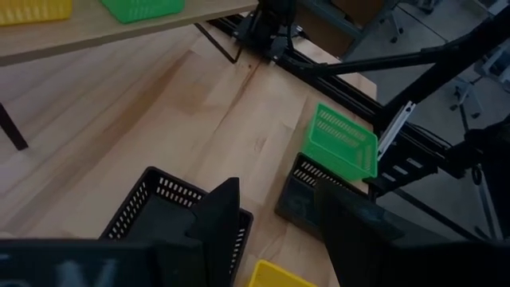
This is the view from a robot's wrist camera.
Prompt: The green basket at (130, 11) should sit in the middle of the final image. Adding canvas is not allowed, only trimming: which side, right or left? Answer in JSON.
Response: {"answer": "right"}

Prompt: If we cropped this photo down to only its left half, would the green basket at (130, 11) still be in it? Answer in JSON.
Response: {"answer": "yes"}

